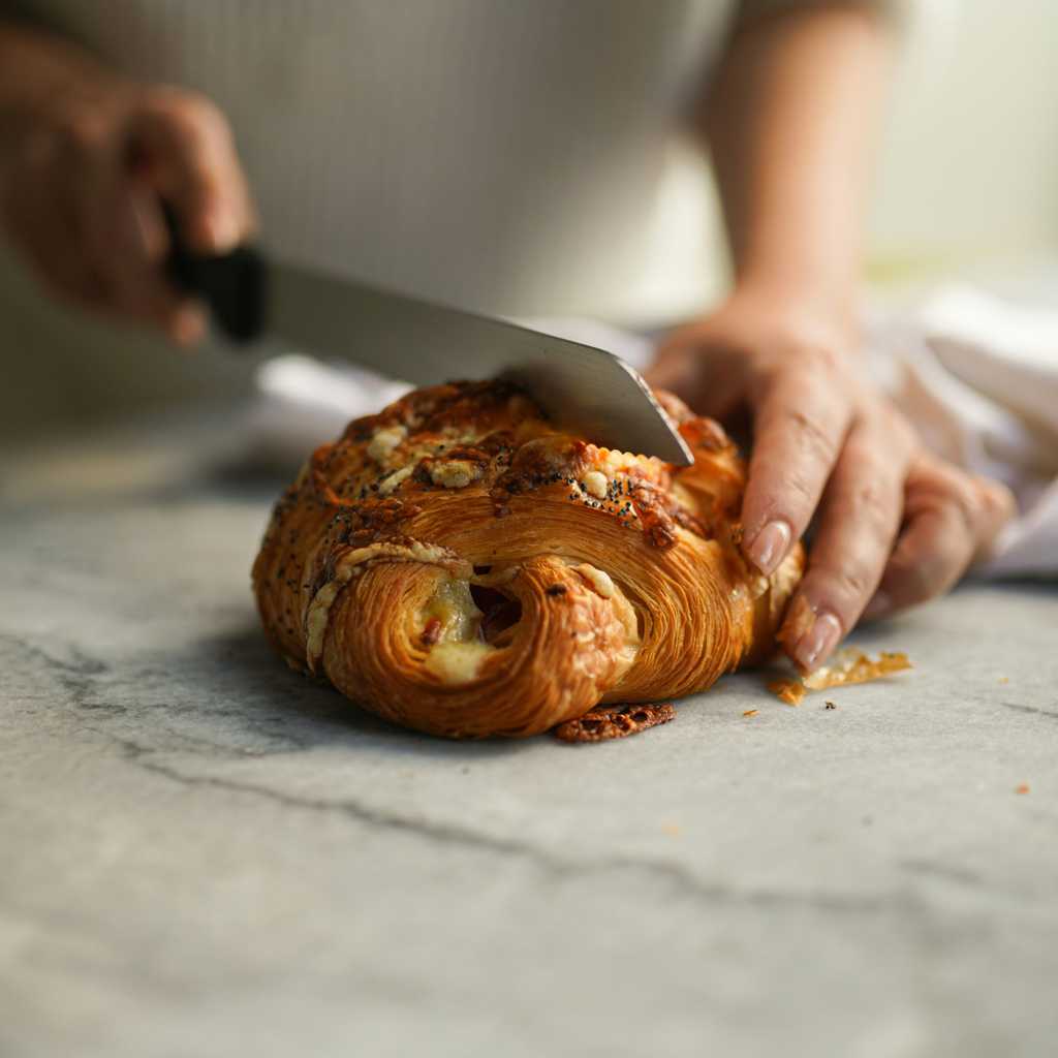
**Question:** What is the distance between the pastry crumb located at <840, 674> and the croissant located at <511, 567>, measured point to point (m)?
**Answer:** About 0.089 metres.

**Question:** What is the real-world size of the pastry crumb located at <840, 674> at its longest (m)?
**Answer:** About 0.034 metres.

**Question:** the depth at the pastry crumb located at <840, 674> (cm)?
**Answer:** About 43.4 centimetres.

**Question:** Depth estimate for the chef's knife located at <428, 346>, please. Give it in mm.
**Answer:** About 483 millimetres.

